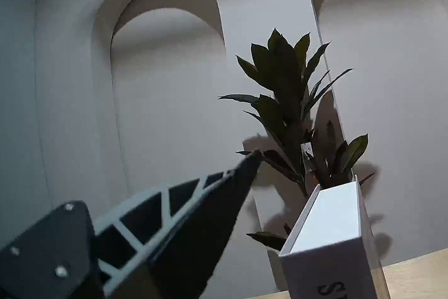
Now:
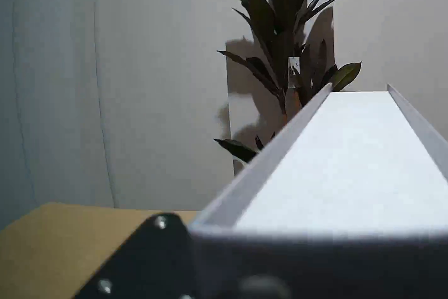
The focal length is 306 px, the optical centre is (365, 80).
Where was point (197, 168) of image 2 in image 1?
[235, 265]
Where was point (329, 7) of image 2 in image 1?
[329, 91]
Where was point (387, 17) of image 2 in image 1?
[383, 86]
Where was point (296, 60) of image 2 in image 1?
[308, 145]
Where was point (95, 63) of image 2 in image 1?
[125, 181]
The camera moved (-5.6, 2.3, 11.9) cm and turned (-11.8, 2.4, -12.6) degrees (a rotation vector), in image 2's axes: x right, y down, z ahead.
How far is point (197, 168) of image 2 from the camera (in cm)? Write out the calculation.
Same point in image 1: (235, 265)
Lens distortion: too large to triangulate
Depth by eye ≈ 154.0 cm
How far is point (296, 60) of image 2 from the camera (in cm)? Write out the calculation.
Same point in image 1: (308, 145)
Lens distortion: small
With the camera's turn undone = (308, 145) rotated by (11.8, -2.4, 12.6) degrees = (290, 67)
Shift in y = 67 - 60 = 7 px, too small to triangulate
Depth by eye ≈ 126.4 cm
